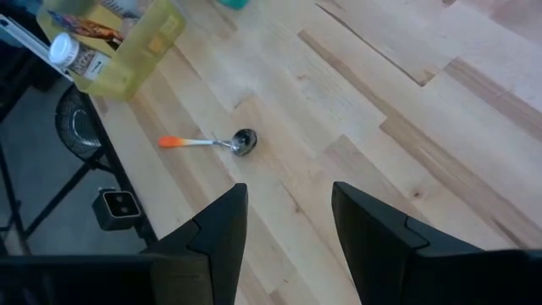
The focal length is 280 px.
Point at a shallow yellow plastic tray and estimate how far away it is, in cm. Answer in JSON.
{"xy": [155, 33], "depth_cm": 40.3}
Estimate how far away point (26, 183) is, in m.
2.02
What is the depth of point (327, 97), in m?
0.32
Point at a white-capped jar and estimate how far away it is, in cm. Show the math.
Pixel: (72, 55)
Endpoints: (70, 69), (84, 45)
Apparent size = √((84 - 70)² + (69 - 45)²) = 28 px
Real size ≈ 3.8 cm
Distance = focal length × real size / apparent size = 280 × 3.8 / 28 = 38.0 cm
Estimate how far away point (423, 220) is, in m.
0.26
